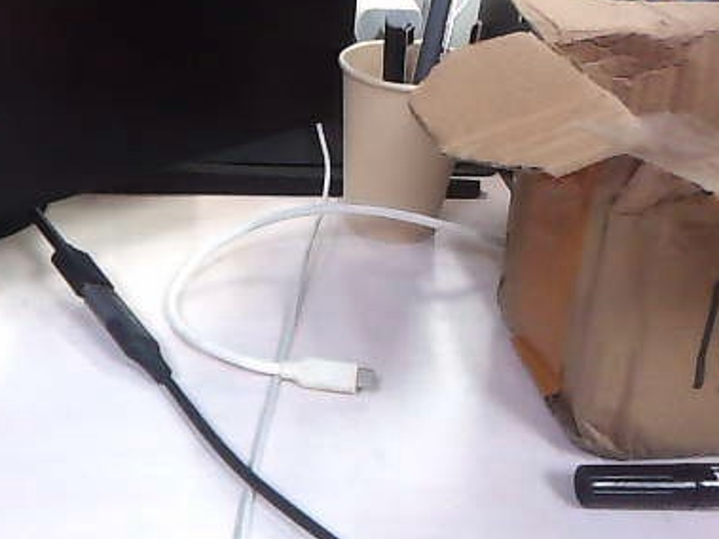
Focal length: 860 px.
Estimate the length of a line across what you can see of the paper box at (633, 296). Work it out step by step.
Physical span ≈ 18.5 cm
Opposite edges: (633, 2), (633, 456)
Span in pixels = 456 − 2 = 454 px
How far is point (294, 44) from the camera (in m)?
0.44
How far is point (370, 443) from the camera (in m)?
0.33
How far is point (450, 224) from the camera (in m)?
0.46
